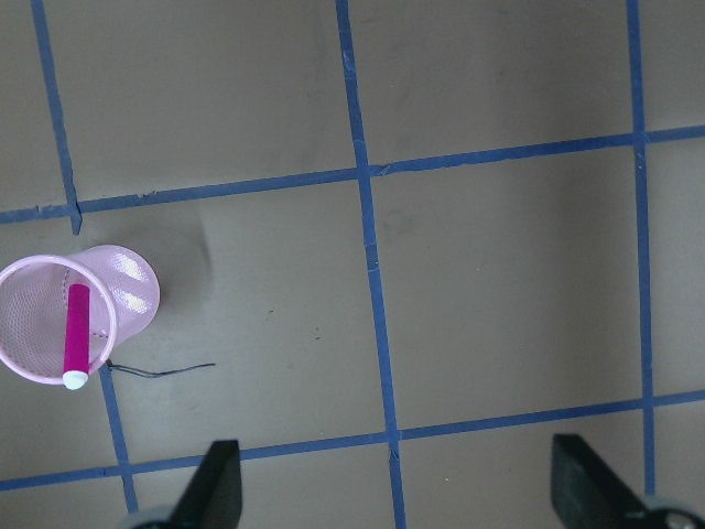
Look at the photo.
Shift the hand to face the pink pen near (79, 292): how much over and up or down (cm)? -> left 22.7, up 0.9
Along the line the hand is pointing, how far ahead of the fingertips does the pink pen lie (cm)? Leave out the unit. -> 24.1
